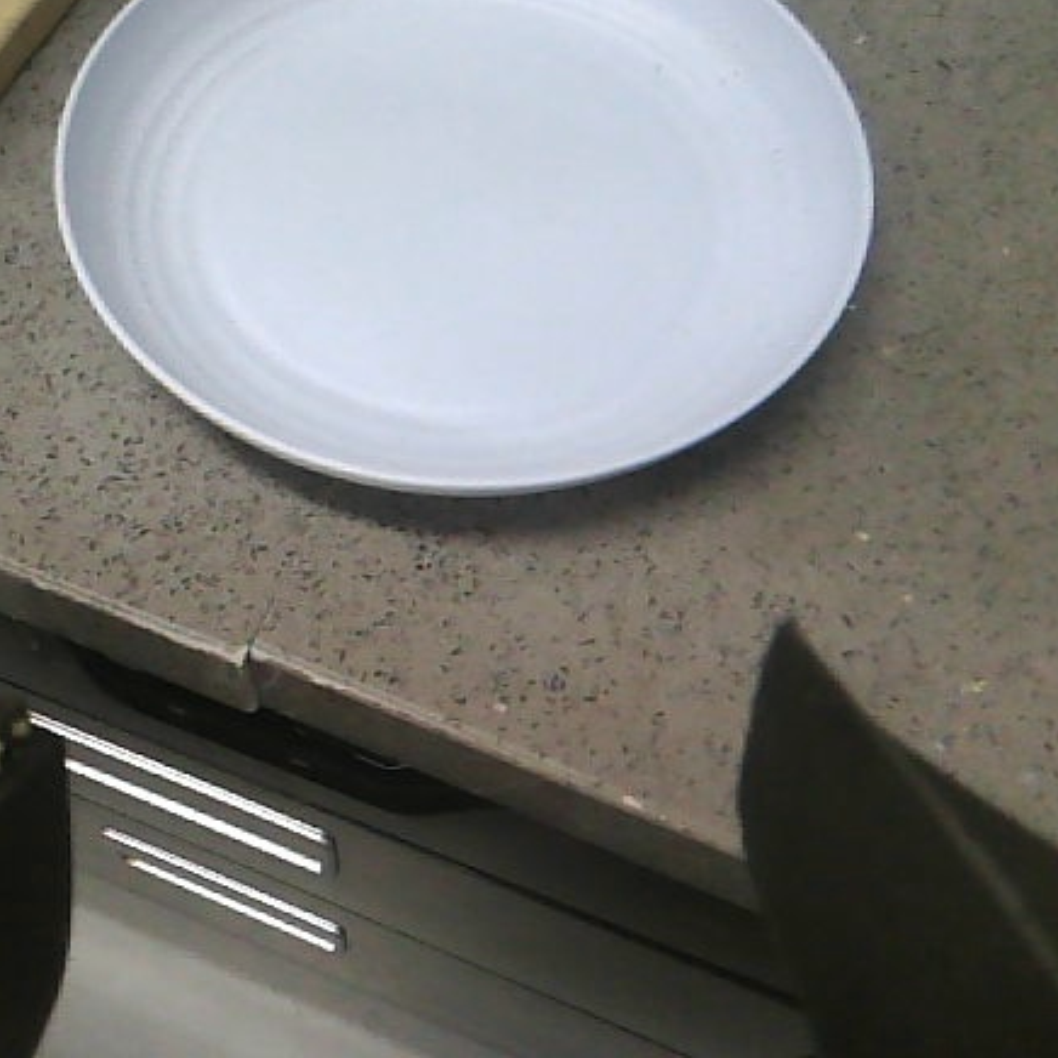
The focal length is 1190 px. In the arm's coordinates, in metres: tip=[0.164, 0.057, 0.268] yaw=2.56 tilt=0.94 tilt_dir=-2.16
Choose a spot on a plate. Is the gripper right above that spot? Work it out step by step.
Plate: pixel (469, 195)
Going straight down, the gripper lands at: (403, 1027)
Error right in the image: about 0.026 m
Error up in the image: about 0.225 m
Image right, in the arm's axes = (cos(yaw), sin(yaw)) = (cos(2.56), sin(2.56)) = (-0.836, 0.549)
Image up, in the arm's axes = (-sin(yaw), cos(yaw)) = (-0.549, -0.836)
Move = error right * image right + error up * image up = 0.026 * (-0.836, 0.549) + 0.225 * (-0.549, -0.836) = (-0.145, -0.174) m
Target = tip + move = (0.164, 0.057) + (-0.145, -0.174) = (0.019, -0.117) m
Length of the move = sqrt((-0.145)^2 + (-0.174)^2) = 0.226 m
Lined up (within 0.02 m)? 0.226 >= 0.02, so no
